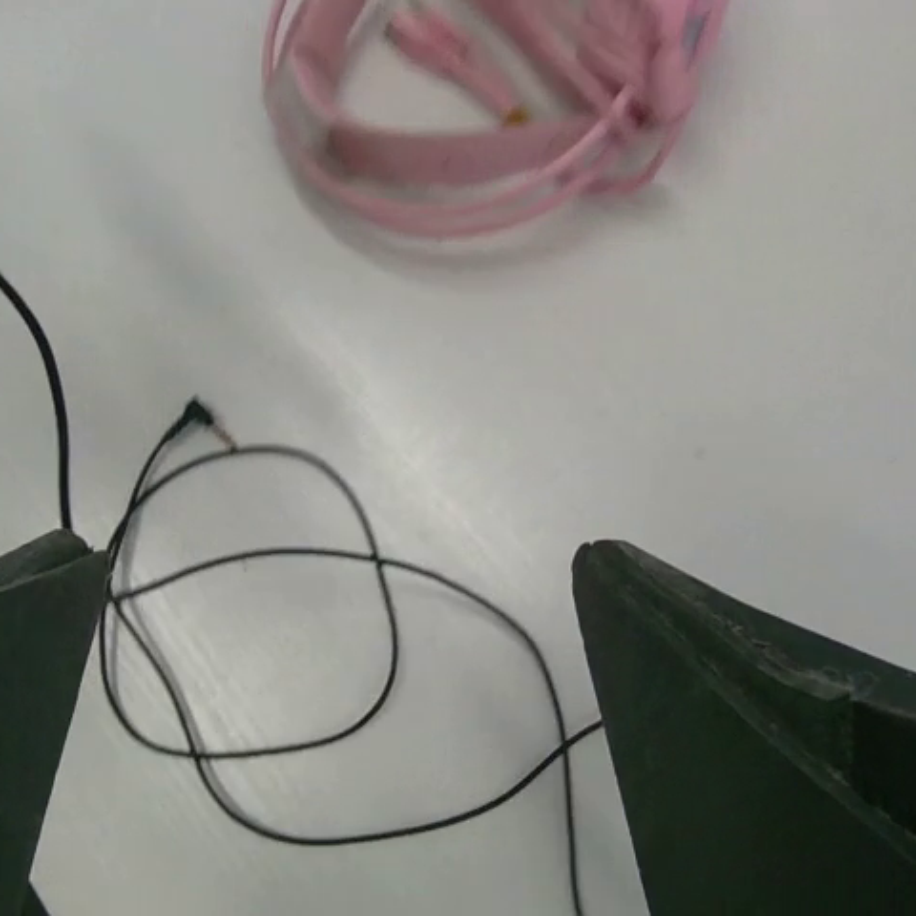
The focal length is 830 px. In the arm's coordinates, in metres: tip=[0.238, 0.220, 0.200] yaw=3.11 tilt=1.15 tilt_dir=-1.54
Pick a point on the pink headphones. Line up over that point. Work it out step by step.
Pink headphones: pixel (615, 52)
Spot straight below the gripper: (400, 627)
Gap right in the picture ≈ 0.087 m
Gap up in the picture ≈ 0.209 m
Picture right, in the arm's axes = (cos(yaw), sin(yaw)) = (cos(3.11), sin(3.11)) = (-1.000, 0.032)
Picture up, in the arm's axes = (-sin(yaw), cos(yaw)) = (-0.032, -1.000)
Move = gap right * picture right + gap up * picture up = 0.087 * (-1.000, 0.032) + 0.209 * (-0.032, -1.000) = (-0.094, -0.206) m
New position = tip + move = (0.238, 0.220) + (-0.094, -0.206) = (0.144, 0.014) m
Length of the move = sqrt((-0.094)^2 + (-0.206)^2) = 0.226 m
Lined up before moving (within 0.02 m)? 0.226 >= 0.02, so no
